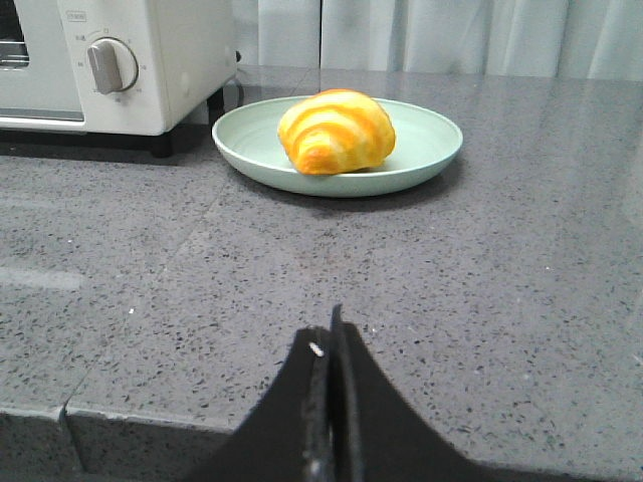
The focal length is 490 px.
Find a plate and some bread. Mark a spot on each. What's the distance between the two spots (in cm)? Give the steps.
Plate: pixel (244, 133), depth ~ 41.9 cm
Bread: pixel (338, 131), depth ~ 31.1 cm
Gap in the image plane ~ 7.7 cm
Depth gap = 41.9 - 31.1 = 10.8 cm
Total distance = sqrt(gap in the image plane**2 + depth gap**2) = sqrt(7.7**2 + 10.8**2) = 13.3 cm
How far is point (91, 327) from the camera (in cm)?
22.7
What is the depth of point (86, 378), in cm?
20.1
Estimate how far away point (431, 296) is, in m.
0.252
